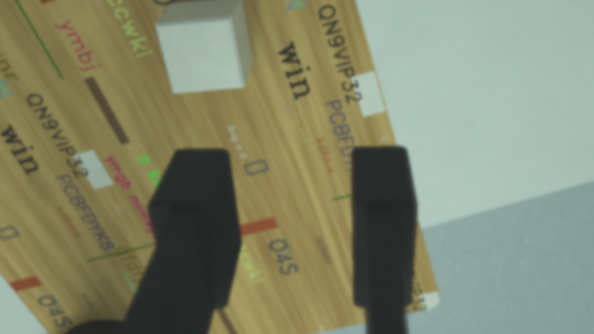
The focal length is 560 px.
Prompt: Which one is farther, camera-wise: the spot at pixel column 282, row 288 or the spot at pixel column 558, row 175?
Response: the spot at pixel column 282, row 288

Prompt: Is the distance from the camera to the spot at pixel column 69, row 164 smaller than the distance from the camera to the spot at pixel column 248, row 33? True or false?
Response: false

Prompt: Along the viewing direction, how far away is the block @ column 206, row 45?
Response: 0.269 meters

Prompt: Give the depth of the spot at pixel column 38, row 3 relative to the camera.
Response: 0.301 meters

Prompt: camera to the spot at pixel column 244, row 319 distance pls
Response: 0.421 meters

